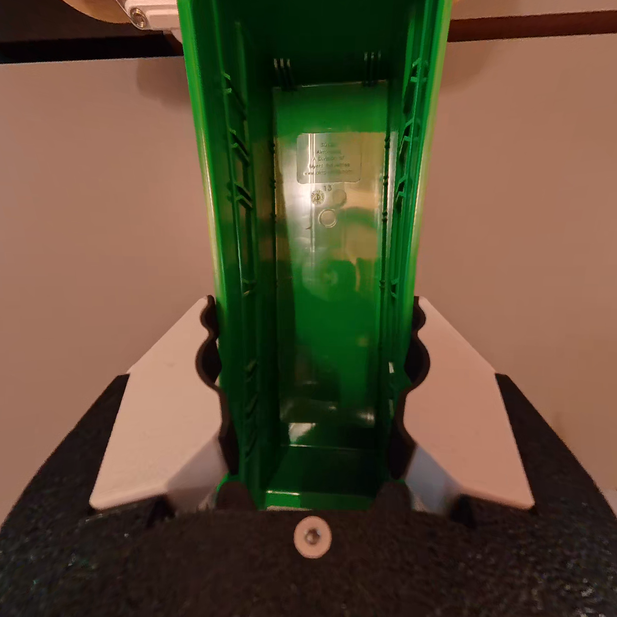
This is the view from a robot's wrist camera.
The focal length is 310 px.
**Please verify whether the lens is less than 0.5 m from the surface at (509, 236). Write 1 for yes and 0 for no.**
1

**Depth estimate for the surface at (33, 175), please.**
approximately 0.37 m

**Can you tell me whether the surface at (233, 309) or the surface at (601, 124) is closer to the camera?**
the surface at (233, 309)

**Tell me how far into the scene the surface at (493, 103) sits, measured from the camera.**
approximately 0.34 m

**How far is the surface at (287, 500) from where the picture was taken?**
approximately 0.20 m

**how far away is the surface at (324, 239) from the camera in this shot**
approximately 0.21 m

